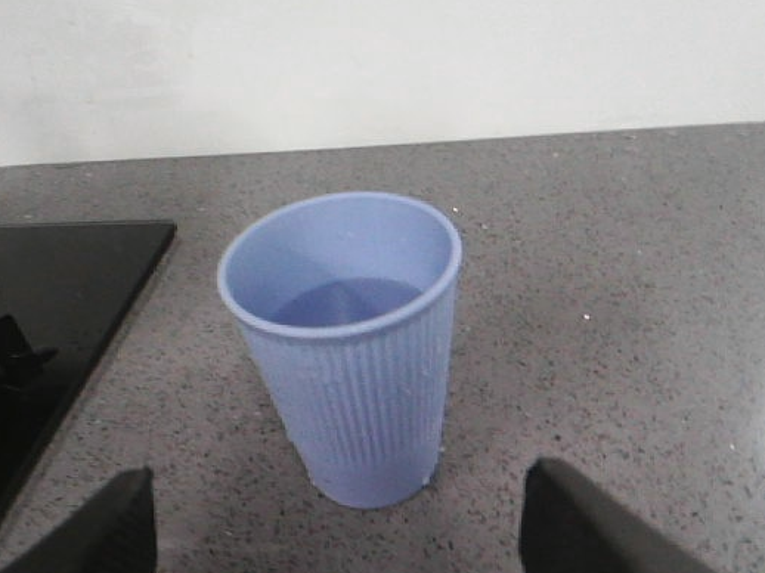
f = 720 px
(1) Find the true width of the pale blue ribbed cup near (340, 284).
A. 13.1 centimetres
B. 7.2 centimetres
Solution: B
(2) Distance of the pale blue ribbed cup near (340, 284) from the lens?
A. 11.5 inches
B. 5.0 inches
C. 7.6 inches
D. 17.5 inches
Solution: A
